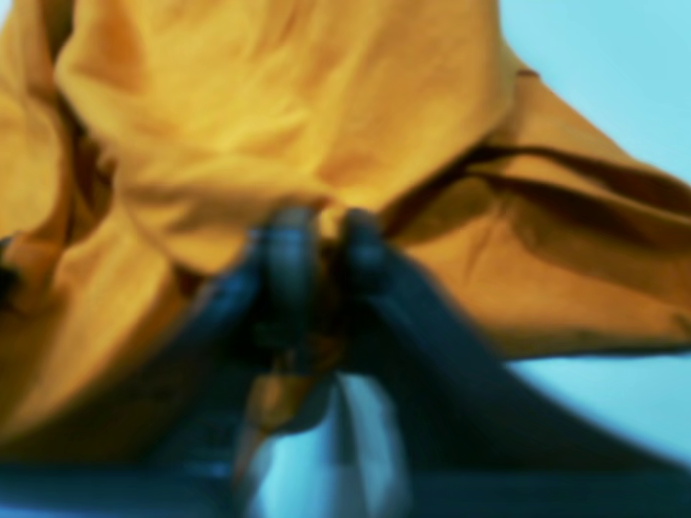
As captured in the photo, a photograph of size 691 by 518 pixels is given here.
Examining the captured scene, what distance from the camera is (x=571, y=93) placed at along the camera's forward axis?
157mm

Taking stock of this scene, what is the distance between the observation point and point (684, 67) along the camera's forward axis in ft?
0.519

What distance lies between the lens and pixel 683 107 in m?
0.152

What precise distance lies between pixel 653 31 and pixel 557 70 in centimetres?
4.4

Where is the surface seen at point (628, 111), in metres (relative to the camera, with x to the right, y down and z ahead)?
(0.105, -0.055, 0.153)

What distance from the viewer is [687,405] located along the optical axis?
11.5 cm

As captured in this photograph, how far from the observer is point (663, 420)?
0.113m

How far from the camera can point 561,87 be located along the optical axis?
15.8 centimetres

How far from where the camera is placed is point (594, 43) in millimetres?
165

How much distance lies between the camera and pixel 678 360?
11.6 centimetres

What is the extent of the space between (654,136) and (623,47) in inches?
1.69

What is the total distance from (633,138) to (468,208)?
0.247ft

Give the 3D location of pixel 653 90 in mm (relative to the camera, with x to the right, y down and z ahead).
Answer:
(117, -64, 155)

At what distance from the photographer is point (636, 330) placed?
0.115 metres

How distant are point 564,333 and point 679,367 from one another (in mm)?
34

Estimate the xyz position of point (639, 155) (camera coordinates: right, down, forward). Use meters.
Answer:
(0.105, -0.037, 0.146)
